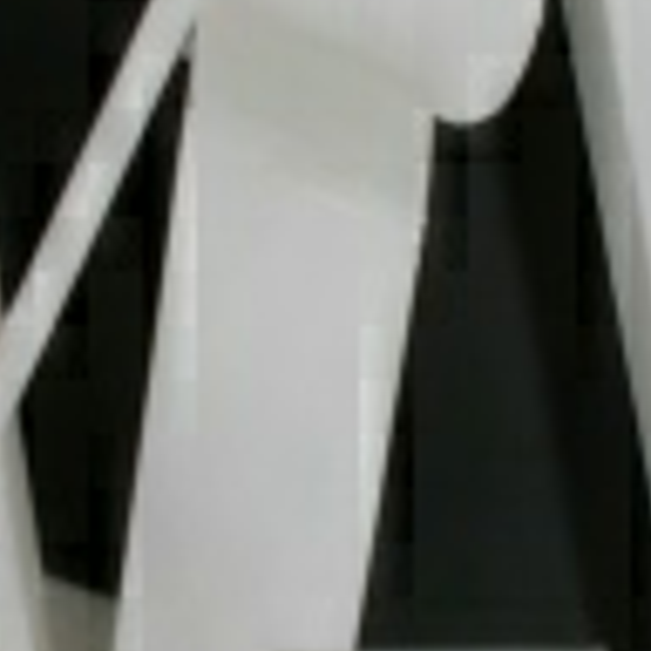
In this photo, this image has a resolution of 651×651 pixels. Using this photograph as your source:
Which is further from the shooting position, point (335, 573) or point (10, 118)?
point (10, 118)

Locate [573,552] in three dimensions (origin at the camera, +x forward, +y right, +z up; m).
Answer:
(0.247, 0.058, -0.030)

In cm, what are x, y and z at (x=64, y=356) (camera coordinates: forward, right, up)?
(23.1, -5.6, -0.4)

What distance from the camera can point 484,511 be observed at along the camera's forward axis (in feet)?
0.80

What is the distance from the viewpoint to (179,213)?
5.31 inches

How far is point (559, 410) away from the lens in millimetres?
242

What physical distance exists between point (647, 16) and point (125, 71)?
10.9 centimetres

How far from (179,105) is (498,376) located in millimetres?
78

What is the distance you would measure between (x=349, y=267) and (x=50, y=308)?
4.0 centimetres

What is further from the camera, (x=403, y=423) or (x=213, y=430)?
(x=403, y=423)

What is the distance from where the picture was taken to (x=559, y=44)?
0.23m

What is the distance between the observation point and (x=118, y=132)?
0.461 ft

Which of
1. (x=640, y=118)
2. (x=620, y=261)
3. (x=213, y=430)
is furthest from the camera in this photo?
(x=620, y=261)

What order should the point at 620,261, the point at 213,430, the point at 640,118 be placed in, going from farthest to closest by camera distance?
1. the point at 620,261
2. the point at 640,118
3. the point at 213,430

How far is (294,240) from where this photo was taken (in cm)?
13.5

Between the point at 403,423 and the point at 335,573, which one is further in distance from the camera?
the point at 403,423

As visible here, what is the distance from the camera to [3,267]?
228 mm

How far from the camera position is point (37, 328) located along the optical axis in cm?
14.3

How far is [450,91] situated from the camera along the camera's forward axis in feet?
0.46

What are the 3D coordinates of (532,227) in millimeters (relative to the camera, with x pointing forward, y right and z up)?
(236, 46, 12)

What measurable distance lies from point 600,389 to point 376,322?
0.392ft

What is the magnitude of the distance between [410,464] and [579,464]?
4.0cm

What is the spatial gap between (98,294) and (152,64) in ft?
0.31
